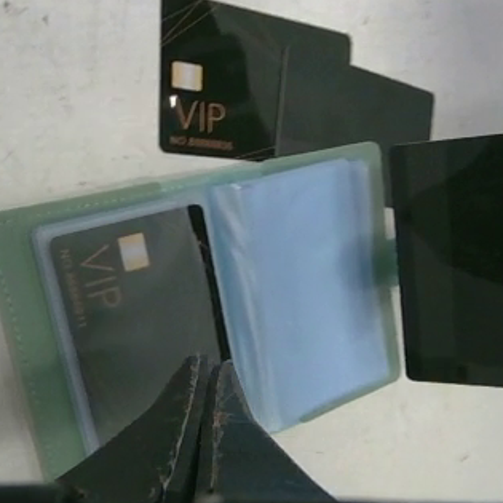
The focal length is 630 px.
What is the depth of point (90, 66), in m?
0.20
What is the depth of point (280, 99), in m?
0.23
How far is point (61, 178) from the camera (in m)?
0.20
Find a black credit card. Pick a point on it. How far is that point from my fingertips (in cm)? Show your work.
Where the fingertips would meet: pixel (208, 376), depth: about 14.9 cm
Black credit card: pixel (139, 289), depth: about 20.2 cm
Ahead = object depth - fingertip depth = 20.2 - 14.9 = 5.3 cm
Right of the fingertips: about -2.4 cm
Down from the fingertips: about -2.2 cm
Total distance = sqrt(ahead^2 + right^2 + down^2) = sqrt(5.3^2 + (-2.4)^2 + (-2.2)^2) = 6.2 cm
